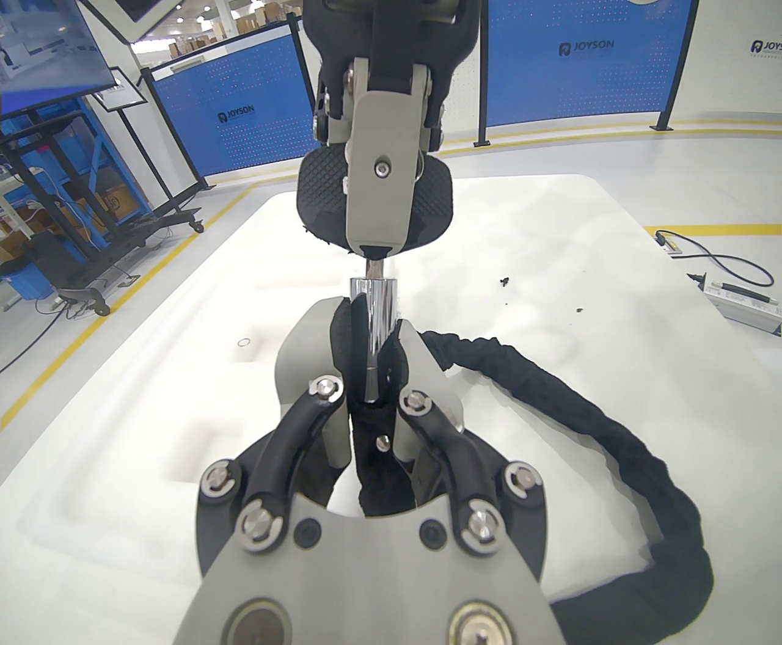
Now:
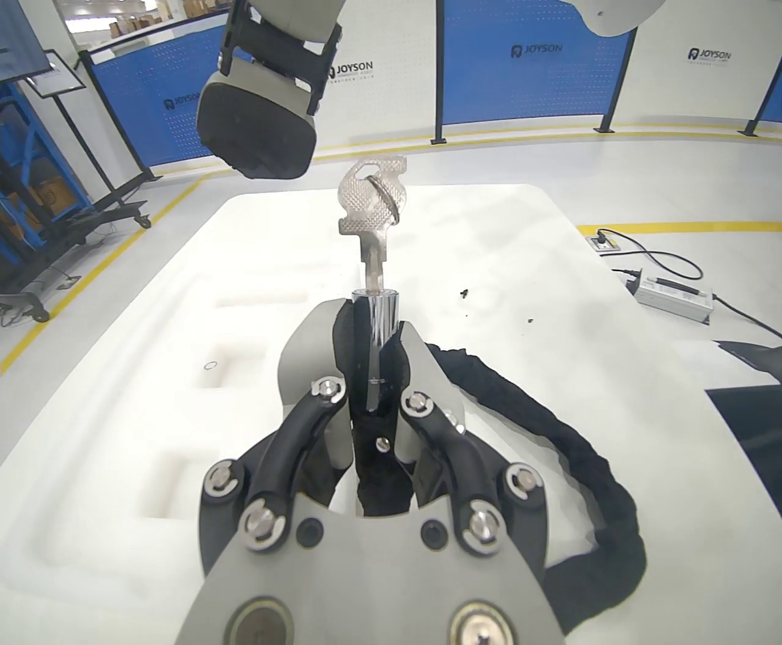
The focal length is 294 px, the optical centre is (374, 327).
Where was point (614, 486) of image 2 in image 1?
[674, 492]
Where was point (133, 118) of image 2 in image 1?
[190, 131]
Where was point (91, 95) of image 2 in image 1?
[152, 109]
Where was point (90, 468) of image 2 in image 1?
[123, 432]
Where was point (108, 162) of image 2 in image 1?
[167, 172]
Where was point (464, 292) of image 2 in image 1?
[505, 280]
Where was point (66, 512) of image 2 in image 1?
[96, 471]
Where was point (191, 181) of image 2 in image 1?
[241, 189]
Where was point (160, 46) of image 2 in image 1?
[215, 62]
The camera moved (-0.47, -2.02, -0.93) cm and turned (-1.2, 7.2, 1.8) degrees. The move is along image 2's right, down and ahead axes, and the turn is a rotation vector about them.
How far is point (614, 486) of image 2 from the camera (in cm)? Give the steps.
In image 1: (674, 492)
Lens distortion: too large to triangulate
Depth by eye ~ 17.1 cm
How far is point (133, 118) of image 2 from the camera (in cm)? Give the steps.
In image 1: (190, 131)
Lens distortion: too large to triangulate
Depth by eye ~ 256.4 cm
